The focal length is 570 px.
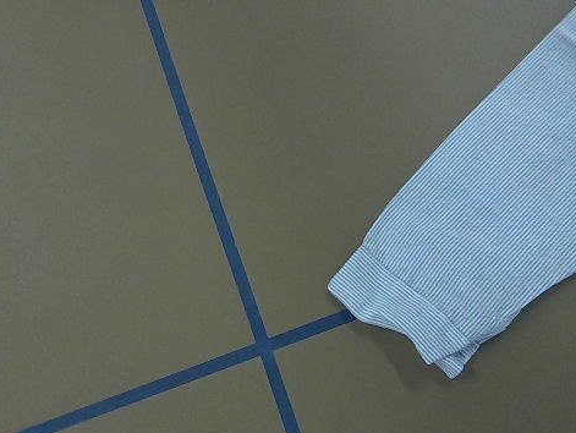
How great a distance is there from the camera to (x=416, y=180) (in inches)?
17.66

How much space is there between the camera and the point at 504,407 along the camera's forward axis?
0.405 m

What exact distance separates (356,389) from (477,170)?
7.63 inches

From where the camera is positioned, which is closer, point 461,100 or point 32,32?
point 461,100

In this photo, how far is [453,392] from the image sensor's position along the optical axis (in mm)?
412

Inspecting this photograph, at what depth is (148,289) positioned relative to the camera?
1.479ft

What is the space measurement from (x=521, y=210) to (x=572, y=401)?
0.145 meters

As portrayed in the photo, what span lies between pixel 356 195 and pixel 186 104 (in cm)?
16.3

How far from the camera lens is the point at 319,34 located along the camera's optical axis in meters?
0.486

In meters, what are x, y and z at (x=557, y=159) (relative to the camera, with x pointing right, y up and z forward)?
(0.211, 0.045, 0.441)

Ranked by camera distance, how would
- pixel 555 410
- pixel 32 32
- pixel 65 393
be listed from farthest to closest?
pixel 32 32, pixel 65 393, pixel 555 410

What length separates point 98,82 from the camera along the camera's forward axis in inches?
19.52

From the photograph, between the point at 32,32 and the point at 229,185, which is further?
the point at 32,32

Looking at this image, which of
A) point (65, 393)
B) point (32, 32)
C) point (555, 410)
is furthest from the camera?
point (32, 32)

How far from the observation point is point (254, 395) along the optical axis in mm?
424

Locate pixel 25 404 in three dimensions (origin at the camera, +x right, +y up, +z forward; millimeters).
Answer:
(-202, -144, 440)

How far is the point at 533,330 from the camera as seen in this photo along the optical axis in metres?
0.416

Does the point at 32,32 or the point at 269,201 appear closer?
the point at 269,201

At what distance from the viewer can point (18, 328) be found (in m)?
0.453

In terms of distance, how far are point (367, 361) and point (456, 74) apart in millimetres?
243

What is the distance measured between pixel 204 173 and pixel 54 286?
15.0 cm

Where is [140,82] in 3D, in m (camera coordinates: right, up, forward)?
(-0.126, 0.114, 0.492)
